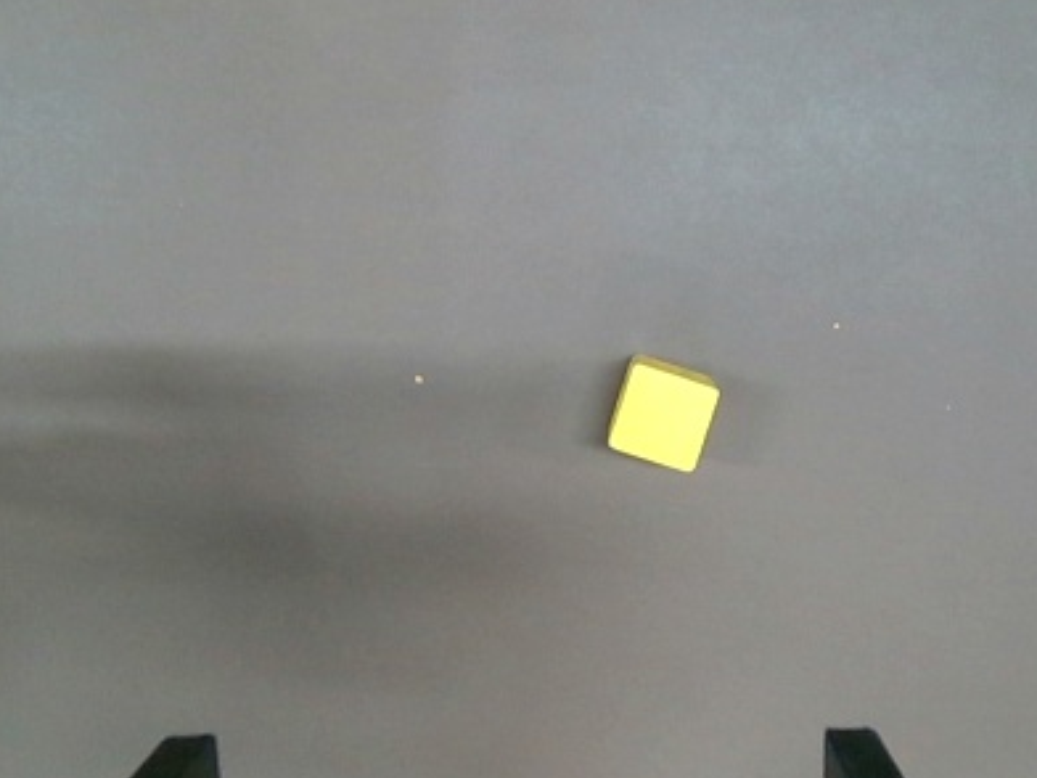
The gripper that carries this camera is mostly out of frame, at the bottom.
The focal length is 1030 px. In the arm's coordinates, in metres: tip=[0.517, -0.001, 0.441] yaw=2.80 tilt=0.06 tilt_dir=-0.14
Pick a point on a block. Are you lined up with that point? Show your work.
Block: at (665, 414)
Spot straight below the gripper: (610, 380)
Offset right in the picture ≈ 0.032 m
Offset up in the picture ≈ -0.013 m
Picture right, in the arm's axes = (cos(yaw), sin(yaw)) = (cos(2.80), sin(2.80)) = (-0.942, 0.335)
Picture up, in the arm's axes = (-sin(yaw), cos(yaw)) = (-0.335, -0.942)
Move = offset right * picture right + offset up * picture up = 0.032 * (-0.942, 0.335) + (-0.013) * (-0.335, -0.942) = (-0.026, 0.023) m
New position = tip + move = (0.517, -0.001) + (-0.026, 0.023) = (0.491, 0.022) m
Length of the move = sqrt((-0.026)^2 + 0.023^2) = 0.035 m
Lined up (within 0.02 m)? 0.035 >= 0.02, so no
